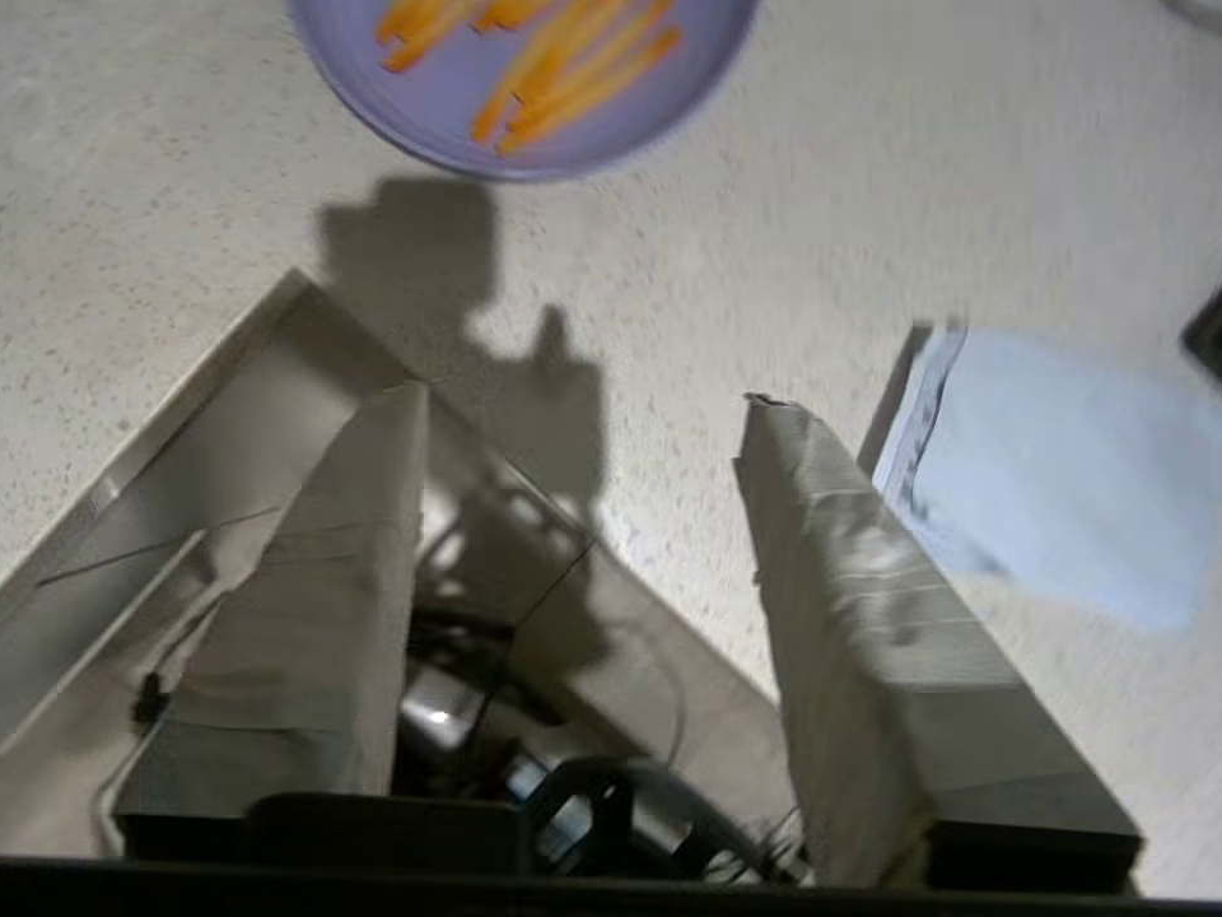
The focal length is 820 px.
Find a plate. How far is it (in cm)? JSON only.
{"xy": [455, 107], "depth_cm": 34.7}
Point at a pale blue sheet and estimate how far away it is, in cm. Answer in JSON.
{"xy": [1066, 473], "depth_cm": 36.9}
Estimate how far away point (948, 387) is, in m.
0.364
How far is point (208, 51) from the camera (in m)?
0.332
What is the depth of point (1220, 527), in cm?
37.9
